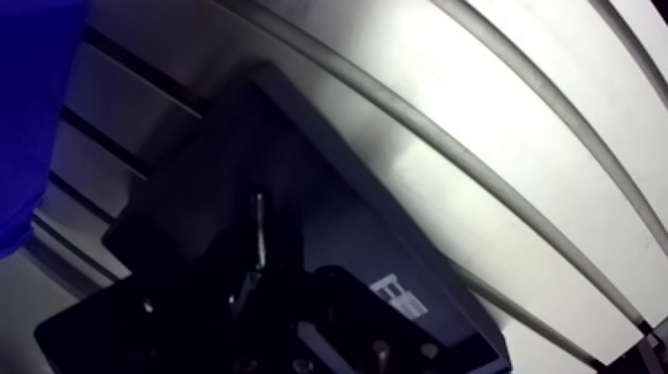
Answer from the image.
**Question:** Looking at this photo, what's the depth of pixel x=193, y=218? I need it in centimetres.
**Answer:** 18.2cm

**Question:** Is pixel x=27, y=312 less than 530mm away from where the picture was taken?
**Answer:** Yes

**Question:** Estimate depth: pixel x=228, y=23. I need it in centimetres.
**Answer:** 14.7cm

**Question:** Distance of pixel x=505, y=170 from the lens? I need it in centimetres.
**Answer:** 16.5cm

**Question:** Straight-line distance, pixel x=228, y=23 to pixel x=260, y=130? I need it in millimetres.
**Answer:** 50mm

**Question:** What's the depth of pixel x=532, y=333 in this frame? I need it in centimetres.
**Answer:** 21.5cm

